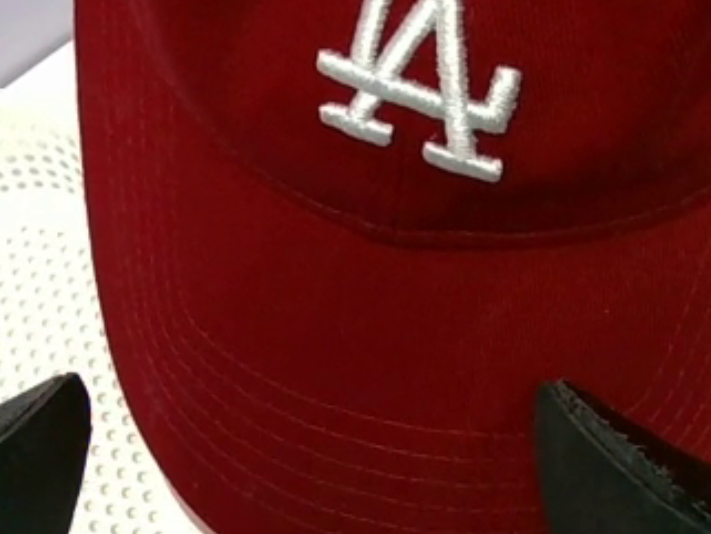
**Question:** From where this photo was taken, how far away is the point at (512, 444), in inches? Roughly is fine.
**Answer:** Roughly 6 inches

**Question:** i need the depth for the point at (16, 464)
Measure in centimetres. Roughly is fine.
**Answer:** Roughly 11 centimetres

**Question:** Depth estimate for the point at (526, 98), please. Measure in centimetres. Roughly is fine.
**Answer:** Roughly 13 centimetres

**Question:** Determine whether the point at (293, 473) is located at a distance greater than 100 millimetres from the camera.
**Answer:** Yes

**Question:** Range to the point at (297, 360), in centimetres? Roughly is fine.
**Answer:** Roughly 15 centimetres

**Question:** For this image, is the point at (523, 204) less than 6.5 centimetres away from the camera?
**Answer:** No

